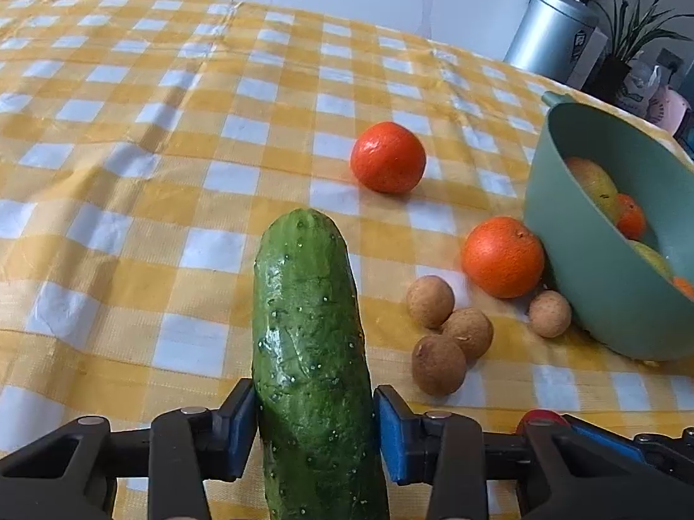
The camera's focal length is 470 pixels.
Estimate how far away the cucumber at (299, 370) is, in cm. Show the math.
True size ~ 3.6 cm
Opposite edges: (252, 377), (367, 361)
Size in the image = sqrt((367 - 252)**2 + (377 - 361)**2) = 116 px
Depth = focal length * true size / size in the image = 470 * 3.6 / 116 = 14.6 cm
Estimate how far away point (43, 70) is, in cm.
31.6
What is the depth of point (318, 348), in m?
0.137
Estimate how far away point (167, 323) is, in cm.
20.6
